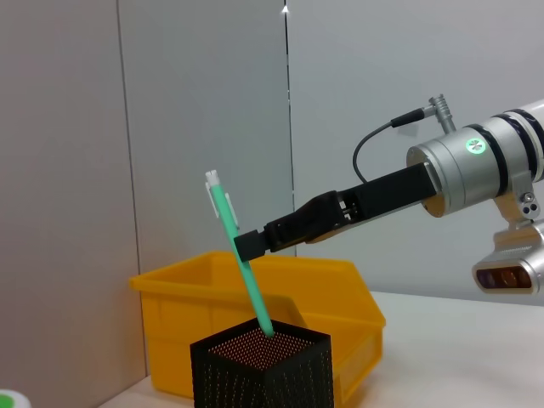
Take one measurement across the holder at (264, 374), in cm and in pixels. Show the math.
Physical span: about 9.6 cm
Edge pixels: (191, 362), (331, 362)
Span in pixels = 331 - 191 = 140 px
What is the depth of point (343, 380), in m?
0.44
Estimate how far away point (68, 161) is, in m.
0.48
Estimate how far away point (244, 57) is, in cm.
77.3
